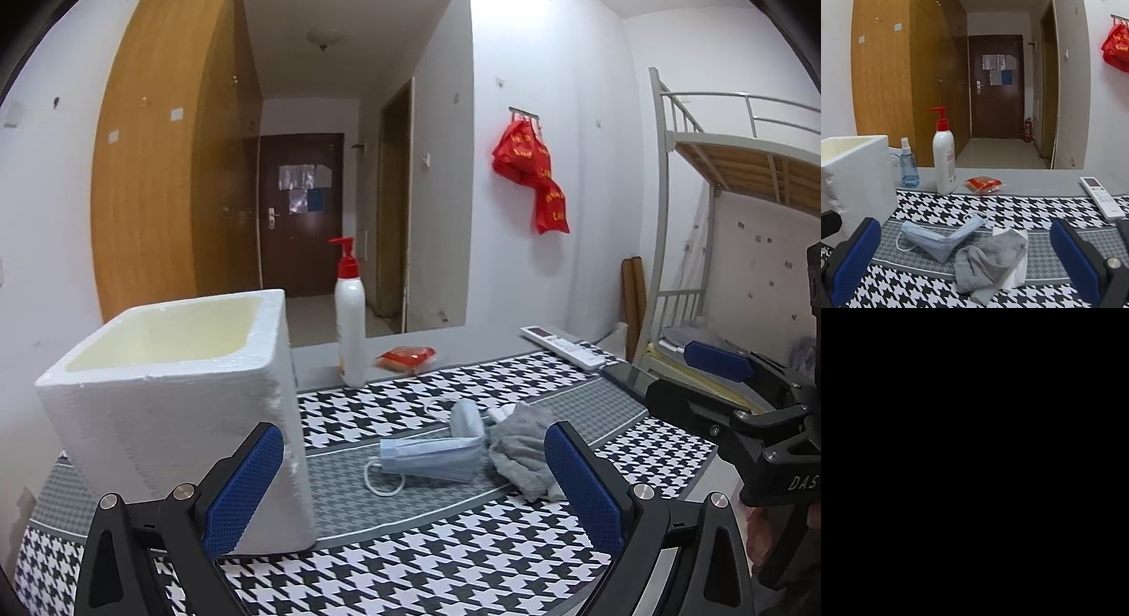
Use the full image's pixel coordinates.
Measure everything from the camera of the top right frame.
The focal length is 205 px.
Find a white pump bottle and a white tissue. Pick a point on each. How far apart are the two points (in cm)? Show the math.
White pump bottle: pixel (945, 164), depth ≈ 44.9 cm
White tissue: pixel (1018, 274), depth ≈ 23.8 cm
Gap across the image ≈ 18.5 cm
Depth gap = 44.9 - 23.8 = 21.1 cm
Straight-line distance = sqrt(gap across the image^2 + depth gap^2) = sqrt(18.5^2 + 21.1^2) = 28.1 cm
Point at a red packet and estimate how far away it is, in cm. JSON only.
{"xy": [983, 184], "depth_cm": 46.5}
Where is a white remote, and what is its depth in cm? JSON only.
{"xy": [1102, 197], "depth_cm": 37.2}
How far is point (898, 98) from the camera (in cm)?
147.1
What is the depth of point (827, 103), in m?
1.246
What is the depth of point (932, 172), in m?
0.606
